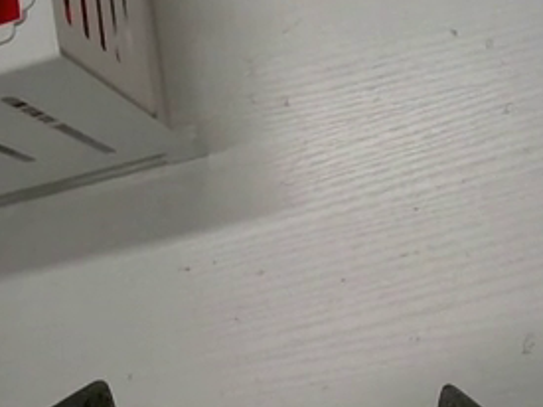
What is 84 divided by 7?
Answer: 84 divided by 7 is 12.
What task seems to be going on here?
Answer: Unclear; the gripper is over a mostly bare surface
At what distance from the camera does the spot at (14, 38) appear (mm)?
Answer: approx. 263 millimetres
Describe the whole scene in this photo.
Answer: A pale surface with faint grain-like lines and small dark specks fills most of the view. Part of a white, box-like object with slots in its side is in the upper left, with a bit of red at the corner and a shadow beside it. Two dark gripper tips poke in at the bottom edge.
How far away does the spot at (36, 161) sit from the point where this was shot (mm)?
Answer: approx. 348 millimetres
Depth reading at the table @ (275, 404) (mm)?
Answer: approx. 350 millimetres
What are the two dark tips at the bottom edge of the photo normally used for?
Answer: Gripping and picking up objects
